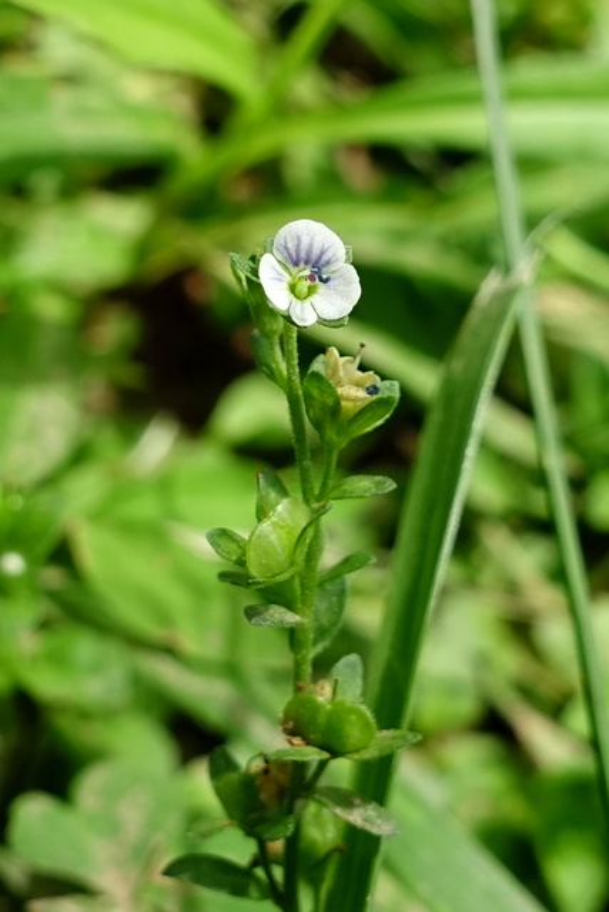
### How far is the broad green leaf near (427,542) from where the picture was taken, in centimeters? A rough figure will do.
12

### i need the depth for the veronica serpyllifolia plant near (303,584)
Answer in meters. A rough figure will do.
0.11

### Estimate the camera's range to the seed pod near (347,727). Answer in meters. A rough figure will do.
0.10

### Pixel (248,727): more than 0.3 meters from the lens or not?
no

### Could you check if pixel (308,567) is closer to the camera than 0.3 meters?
yes

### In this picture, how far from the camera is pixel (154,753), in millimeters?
160

